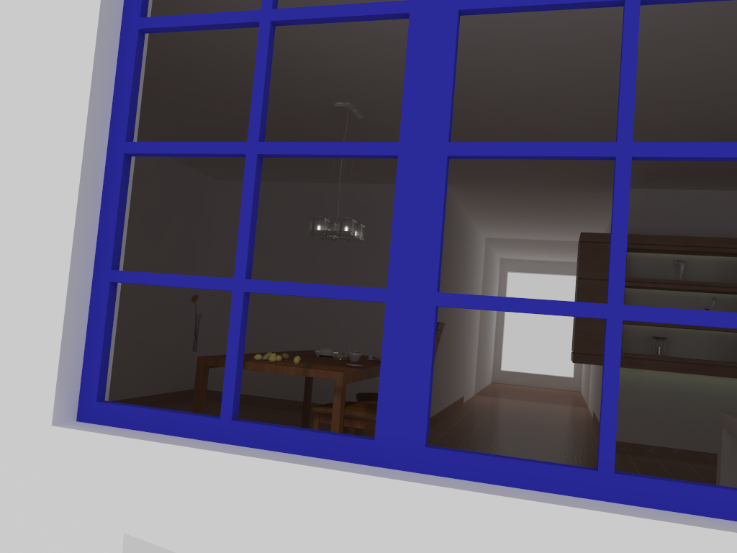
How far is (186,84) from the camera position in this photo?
4273 mm

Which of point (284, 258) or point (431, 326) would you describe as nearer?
point (431, 326)

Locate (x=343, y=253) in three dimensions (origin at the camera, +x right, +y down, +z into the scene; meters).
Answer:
(-0.27, -0.25, 6.90)

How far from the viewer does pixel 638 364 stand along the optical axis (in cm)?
564

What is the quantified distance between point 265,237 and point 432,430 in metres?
2.80

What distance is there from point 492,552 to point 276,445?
0.53m

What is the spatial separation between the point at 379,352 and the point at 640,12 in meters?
4.46

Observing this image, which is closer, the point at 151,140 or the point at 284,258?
the point at 151,140

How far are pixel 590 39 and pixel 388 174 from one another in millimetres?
3375

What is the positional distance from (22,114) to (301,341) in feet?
17.7

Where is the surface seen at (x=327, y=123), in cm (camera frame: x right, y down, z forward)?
(-32, -117, 488)

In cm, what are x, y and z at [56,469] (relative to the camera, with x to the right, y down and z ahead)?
(-75, 46, 154)

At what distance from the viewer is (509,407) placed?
8.73 meters

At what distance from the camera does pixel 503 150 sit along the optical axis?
4.56 ft

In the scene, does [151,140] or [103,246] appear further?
[151,140]

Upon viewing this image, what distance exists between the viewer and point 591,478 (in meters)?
1.28

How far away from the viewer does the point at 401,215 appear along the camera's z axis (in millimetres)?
1441

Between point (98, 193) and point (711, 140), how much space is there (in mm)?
4296

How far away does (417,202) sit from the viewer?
1.43 metres

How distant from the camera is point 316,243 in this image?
7006 mm

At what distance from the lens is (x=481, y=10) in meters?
1.44

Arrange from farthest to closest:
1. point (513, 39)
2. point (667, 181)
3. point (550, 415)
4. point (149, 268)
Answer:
1. point (550, 415)
2. point (149, 268)
3. point (667, 181)
4. point (513, 39)

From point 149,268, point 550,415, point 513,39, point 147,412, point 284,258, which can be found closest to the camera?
point 147,412
